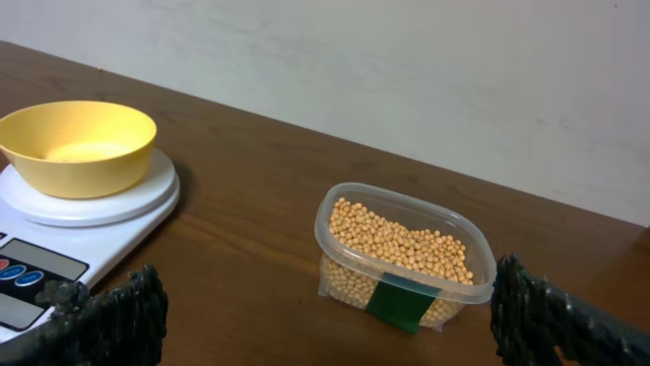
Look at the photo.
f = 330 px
Question: How far ahead of the fingertips is the scale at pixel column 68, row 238, measured along the gripper's pointing direction?
A. 48.7 centimetres B. 14.9 centimetres C. 22.1 centimetres D. 32.8 centimetres
Answer: B

Question: Would a move to the left bring the gripper in line with the scale?
A. No B. Yes
Answer: B

Question: left or right to line up w/ the green label?
A. left B. right
Answer: B

Question: What lateral correction lines the TCP up with the bowl at pixel column 75, row 142?
A. left: 25.1 centimetres B. right: 25.1 centimetres
Answer: A

Question: Depth reading at the green label?
A. 19.6 centimetres B. 38.8 centimetres C. 54.7 centimetres D. 27.6 centimetres
Answer: D

Question: Tell me how far into the scene the bowl at pixel column 75, row 142 sits, measured from the camera.
A. 33.1 centimetres B. 62.7 centimetres
Answer: A

